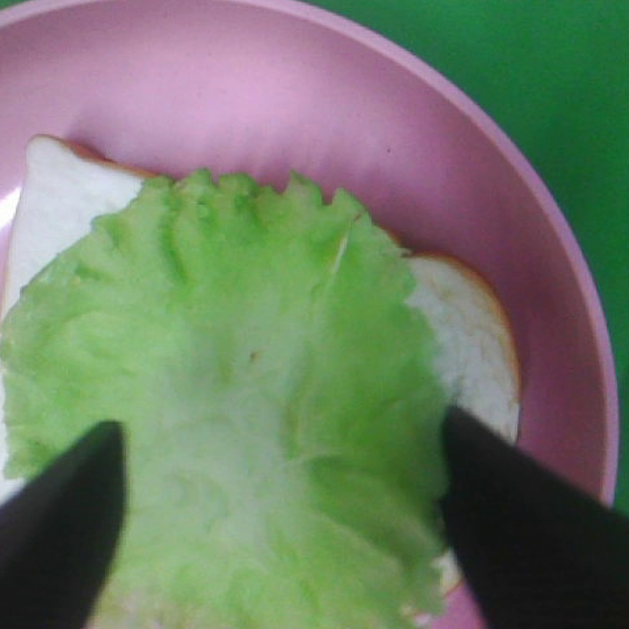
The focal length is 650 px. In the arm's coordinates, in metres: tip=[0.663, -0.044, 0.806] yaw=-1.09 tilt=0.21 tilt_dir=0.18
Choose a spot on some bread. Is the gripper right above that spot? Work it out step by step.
Bread: pixel (58, 197)
Spot straight below the gripper: (257, 402)
Gap right in the image ≈ -0.046 m
Gap up in the image ≈ 0.046 m
Image right, in the arm's axes = (cos(yaw), sin(yaw)) = (cos(-1.09), sin(-1.09)) = (0.462, -0.887)
Image up, in the arm's axes = (-sin(yaw), cos(yaw)) = (0.887, 0.462)
Move = gap right * image right + gap up * image up = -0.046 * (0.462, -0.887) + 0.046 * (0.887, 0.462) = (0.020, 0.062) m
Goal = tip + move = (0.663, -0.044) + (0.020, 0.062) = (0.683, 0.018) m
Distance to move = sqrt(0.020^2 + 0.062^2) = 0.065 m
Lined up (within 0.02 m)? 0.065 >= 0.02, so no
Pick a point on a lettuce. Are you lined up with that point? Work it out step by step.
Lettuce: pixel (230, 340)
Spot straight below the gripper: (257, 402)
Gap right in the image ≈ -0.006 m
Gap up in the image ≈ 0.014 m
Image right, in the arm's axes = (cos(yaw), sin(yaw)) = (cos(-1.09), sin(-1.09)) = (0.462, -0.887)
Image up, in the arm's axes = (-sin(yaw), cos(yaw)) = (0.887, 0.462)
Move = gap right * image right + gap up * image up = -0.006 * (0.462, -0.887) + 0.014 * (0.887, 0.462) = (0.010, 0.012) m
Goal = tip + move = (0.663, -0.044) + (0.010, 0.012) = (0.673, -0.032) m
Distance to move = sqrt(0.010^2 + 0.012^2) = 0.016 m
Lined up (within 0.02 m)? 0.016 < 0.02, so yes
